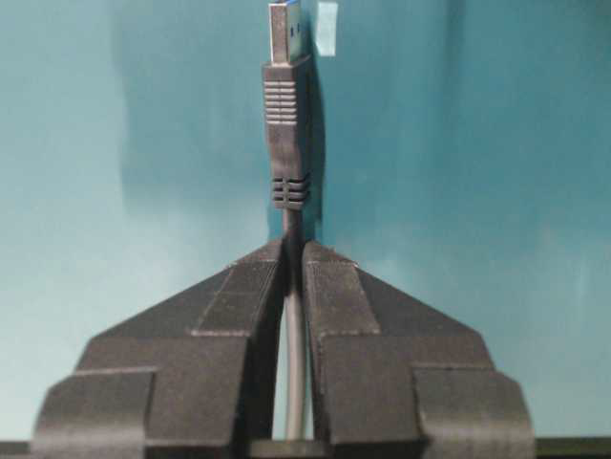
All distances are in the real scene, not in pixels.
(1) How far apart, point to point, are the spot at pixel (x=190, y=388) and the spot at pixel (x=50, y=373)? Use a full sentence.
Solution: As the crow flies, the spot at pixel (x=190, y=388) to the spot at pixel (x=50, y=373) is 13.5 cm.
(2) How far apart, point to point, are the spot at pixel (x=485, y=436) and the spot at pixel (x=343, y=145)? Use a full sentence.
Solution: As the crow flies, the spot at pixel (x=485, y=436) to the spot at pixel (x=343, y=145) is 9.8 cm.
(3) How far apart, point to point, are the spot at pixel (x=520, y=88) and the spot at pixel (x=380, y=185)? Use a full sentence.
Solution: As the crow flies, the spot at pixel (x=520, y=88) to the spot at pixel (x=380, y=185) is 4.0 cm.
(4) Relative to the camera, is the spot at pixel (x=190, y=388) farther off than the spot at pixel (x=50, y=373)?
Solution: No
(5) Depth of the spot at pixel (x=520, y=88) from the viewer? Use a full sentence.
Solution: The distance from the camera to the spot at pixel (x=520, y=88) is 14.7 cm.
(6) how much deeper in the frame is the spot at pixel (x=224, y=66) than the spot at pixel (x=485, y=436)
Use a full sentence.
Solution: The distance from the camera to the spot at pixel (x=224, y=66) exceeds that to the spot at pixel (x=485, y=436) by 7.9 cm.
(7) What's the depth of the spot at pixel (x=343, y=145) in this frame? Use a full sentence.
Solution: Along the camera's viewing axis, the spot at pixel (x=343, y=145) is 15.4 cm out.
